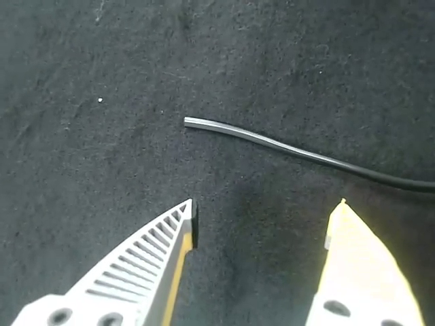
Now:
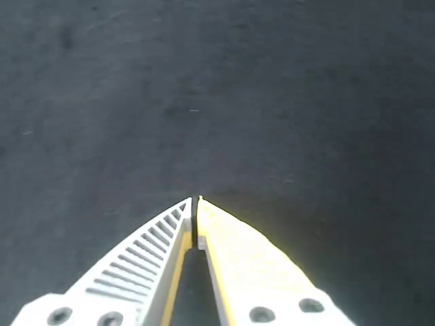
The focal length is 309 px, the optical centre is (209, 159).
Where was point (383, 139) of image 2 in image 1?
out of view
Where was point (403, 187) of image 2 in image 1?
out of view
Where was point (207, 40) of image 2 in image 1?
out of view
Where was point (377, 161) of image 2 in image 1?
out of view
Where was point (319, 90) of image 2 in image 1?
out of view
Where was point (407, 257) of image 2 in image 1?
out of view
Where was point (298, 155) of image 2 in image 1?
out of view
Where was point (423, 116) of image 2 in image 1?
out of view
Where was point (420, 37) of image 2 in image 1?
out of view
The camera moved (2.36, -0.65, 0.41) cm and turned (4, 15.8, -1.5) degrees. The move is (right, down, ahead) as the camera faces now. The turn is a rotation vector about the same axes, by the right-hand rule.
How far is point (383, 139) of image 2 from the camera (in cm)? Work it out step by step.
Match in image 1: out of view, so can't triangulate
Depth by eye ≈ 15.1 cm
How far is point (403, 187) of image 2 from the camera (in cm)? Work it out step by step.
Match in image 1: out of view, so can't triangulate
Depth by eye ≈ 14.8 cm
